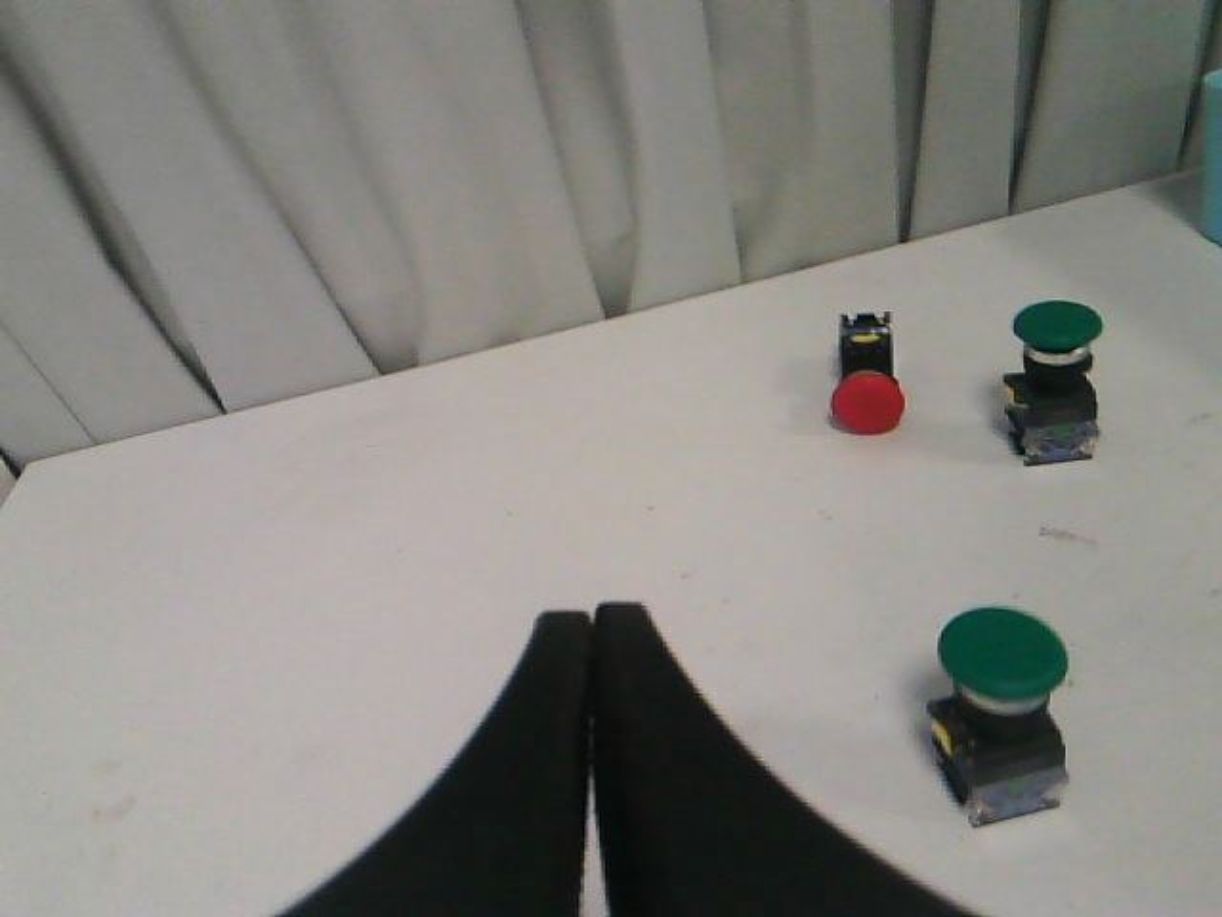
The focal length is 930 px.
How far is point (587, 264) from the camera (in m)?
0.641
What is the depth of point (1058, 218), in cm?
66.4
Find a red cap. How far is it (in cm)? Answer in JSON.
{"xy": [867, 402], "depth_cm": 50.0}
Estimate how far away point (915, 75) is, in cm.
60.7
